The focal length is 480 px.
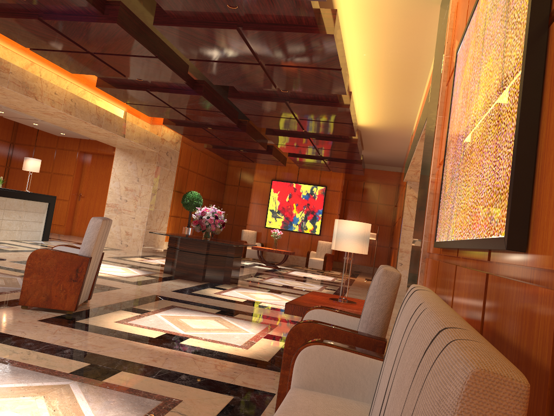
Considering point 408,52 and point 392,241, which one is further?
point 392,241

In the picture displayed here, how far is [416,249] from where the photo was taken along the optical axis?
16.4 feet

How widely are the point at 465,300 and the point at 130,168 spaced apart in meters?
12.0

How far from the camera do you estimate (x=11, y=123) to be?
15537 millimetres

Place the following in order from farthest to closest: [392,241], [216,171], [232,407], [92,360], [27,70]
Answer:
[216,171] > [392,241] > [27,70] > [92,360] > [232,407]

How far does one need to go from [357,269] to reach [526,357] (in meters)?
17.5

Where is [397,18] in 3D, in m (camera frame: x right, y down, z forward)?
(1.64, -2.32, 6.54)

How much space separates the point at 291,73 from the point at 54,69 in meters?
5.25

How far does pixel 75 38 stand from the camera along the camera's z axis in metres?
6.54

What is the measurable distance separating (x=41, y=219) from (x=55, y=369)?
9.74 metres

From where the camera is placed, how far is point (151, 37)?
21.8 feet

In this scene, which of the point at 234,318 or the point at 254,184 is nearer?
the point at 234,318

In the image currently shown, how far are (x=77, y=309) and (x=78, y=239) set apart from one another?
10.1 meters

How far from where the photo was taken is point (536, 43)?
150 cm

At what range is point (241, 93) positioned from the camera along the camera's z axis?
333 inches

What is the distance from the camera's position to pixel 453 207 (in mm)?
2728

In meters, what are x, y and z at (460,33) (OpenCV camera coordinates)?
(1.50, -1.27, 3.92)

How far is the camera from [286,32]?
17.5ft

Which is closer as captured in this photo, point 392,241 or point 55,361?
point 55,361

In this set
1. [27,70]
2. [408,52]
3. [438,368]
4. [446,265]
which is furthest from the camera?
[27,70]

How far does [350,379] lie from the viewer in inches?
87.8

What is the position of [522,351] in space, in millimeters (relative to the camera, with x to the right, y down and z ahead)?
(704, 467, 1375)

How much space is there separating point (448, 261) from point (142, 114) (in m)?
10.9
